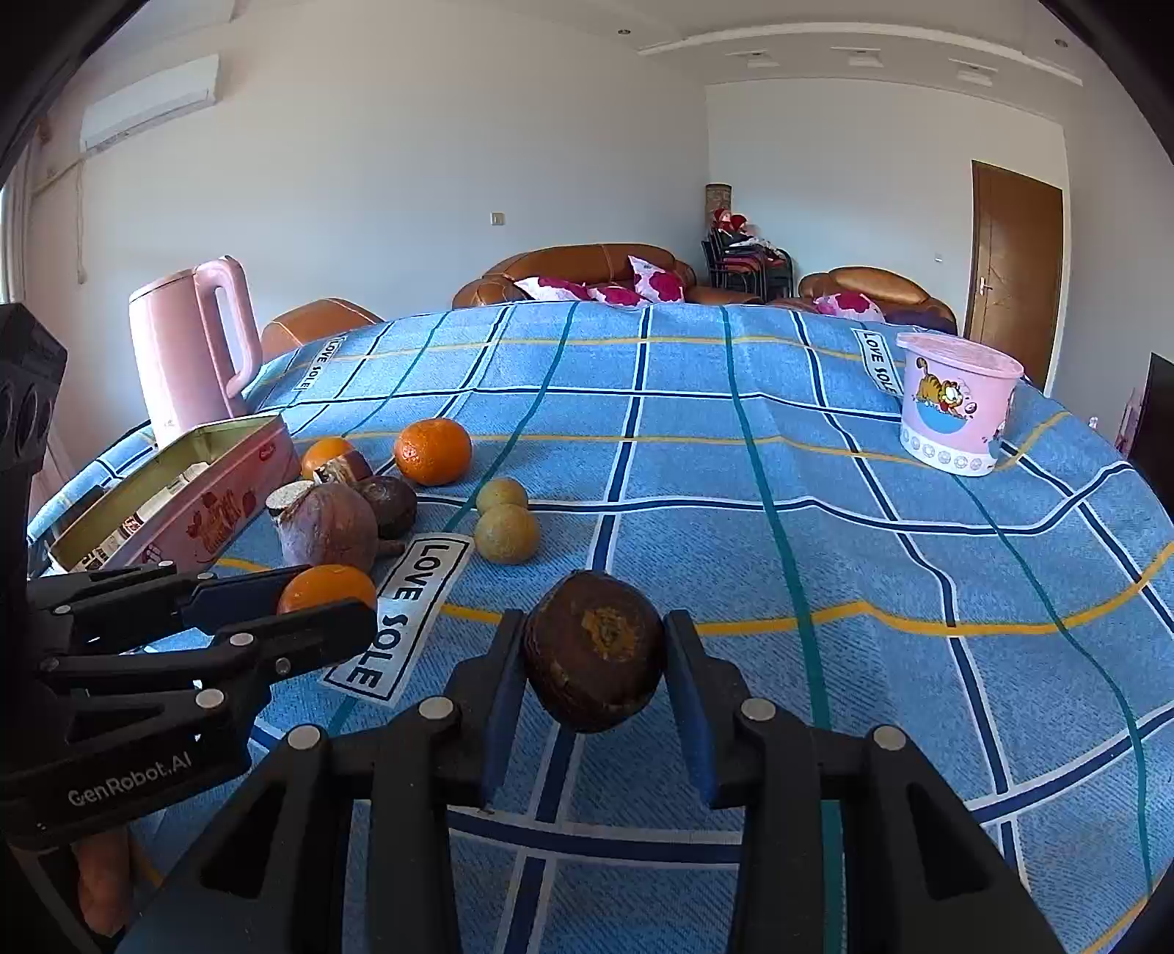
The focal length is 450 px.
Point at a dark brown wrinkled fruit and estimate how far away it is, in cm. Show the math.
Location: (593, 643)
Endpoints: (541, 599), (646, 704)
Size in pixels = sqrt((646 - 541)^2 + (704 - 599)^2) = 148 px
Real size ≈ 3.6 cm
Depth = focal length * real size / size in pixels = 450 * 3.6 / 148 = 10.9 cm
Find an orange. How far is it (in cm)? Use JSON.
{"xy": [434, 448], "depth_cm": 24.2}
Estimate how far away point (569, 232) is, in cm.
278.3
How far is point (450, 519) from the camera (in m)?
0.224
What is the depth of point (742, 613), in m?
0.155
